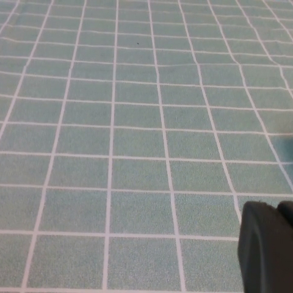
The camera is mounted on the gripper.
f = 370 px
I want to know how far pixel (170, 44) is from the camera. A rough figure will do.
47 centimetres
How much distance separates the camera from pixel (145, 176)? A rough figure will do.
29 centimetres
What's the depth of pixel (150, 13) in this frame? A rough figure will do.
54 centimetres
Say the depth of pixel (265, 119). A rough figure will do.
36 centimetres
